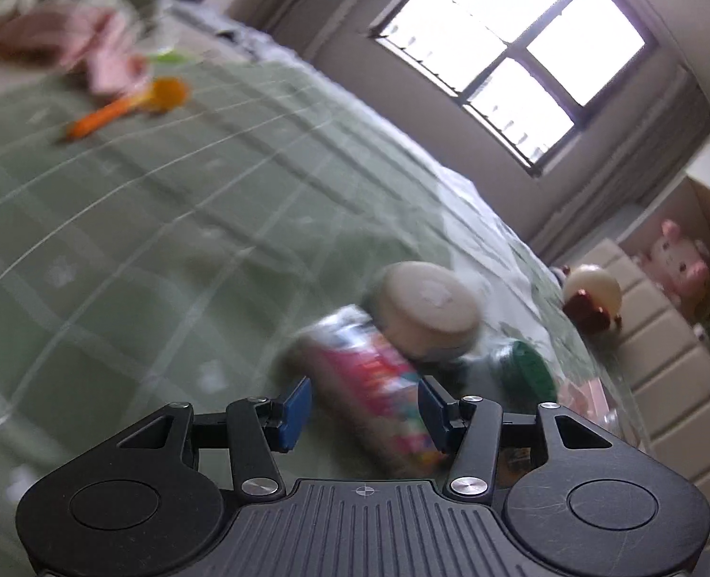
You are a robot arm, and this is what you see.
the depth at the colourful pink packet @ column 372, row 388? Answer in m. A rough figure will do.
0.19 m
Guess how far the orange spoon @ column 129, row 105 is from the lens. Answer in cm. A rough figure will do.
23 cm
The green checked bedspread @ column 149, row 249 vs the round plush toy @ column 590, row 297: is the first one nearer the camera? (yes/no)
yes
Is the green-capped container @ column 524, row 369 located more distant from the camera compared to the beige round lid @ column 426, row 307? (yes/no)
no
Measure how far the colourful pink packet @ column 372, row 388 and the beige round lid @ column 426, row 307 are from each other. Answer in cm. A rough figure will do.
11 cm
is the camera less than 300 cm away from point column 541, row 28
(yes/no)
yes
